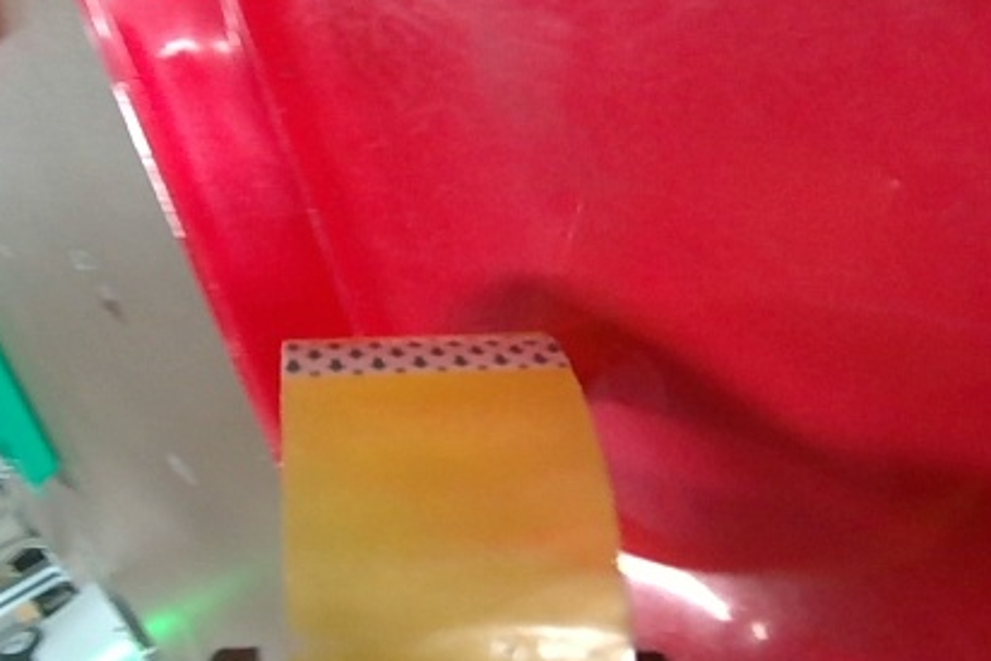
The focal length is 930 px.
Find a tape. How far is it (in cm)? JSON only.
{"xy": [448, 621], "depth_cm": 13.3}
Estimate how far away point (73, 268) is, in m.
0.516
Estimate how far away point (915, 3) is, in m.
0.110
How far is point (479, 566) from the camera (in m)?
0.136
